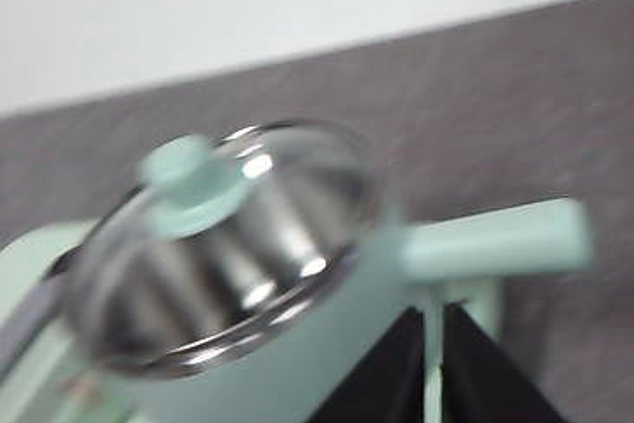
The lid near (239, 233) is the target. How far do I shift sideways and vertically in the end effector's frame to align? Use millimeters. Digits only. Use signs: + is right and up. [-83, -86]
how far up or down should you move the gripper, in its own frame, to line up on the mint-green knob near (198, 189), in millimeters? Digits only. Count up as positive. -69
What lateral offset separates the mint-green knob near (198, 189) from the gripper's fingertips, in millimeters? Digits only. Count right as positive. -101
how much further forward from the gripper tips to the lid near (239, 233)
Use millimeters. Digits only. 198
